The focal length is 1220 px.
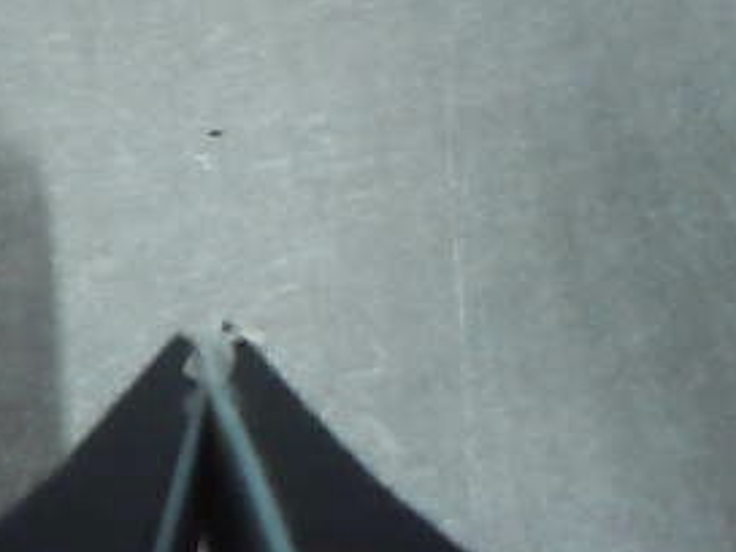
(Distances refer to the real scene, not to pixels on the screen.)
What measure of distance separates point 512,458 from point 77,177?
0.19m

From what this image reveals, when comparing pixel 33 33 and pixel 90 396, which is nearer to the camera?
pixel 90 396

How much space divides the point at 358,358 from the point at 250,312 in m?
0.04

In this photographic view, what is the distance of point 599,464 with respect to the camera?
1.414 ft

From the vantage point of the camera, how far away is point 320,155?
0.47 meters

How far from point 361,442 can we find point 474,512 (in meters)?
0.04

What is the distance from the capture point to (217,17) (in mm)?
494

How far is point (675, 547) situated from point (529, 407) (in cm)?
6.1

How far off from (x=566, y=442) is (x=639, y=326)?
0.05 meters

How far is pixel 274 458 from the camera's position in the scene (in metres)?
0.10

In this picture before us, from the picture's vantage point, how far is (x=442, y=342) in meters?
0.44

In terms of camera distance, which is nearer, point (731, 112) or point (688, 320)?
point (688, 320)

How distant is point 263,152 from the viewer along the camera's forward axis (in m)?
0.47

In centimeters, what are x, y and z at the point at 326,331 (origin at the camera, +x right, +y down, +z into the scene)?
(-1.5, 2.0, 44.3)

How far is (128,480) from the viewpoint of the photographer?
95mm

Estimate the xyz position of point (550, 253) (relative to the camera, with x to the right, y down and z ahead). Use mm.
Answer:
(66, -9, 460)

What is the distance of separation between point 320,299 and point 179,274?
5.2cm

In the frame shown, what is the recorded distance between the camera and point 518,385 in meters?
0.44

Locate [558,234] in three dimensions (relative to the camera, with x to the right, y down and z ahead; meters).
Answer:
(0.070, -0.016, 0.463)

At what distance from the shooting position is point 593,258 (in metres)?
0.46
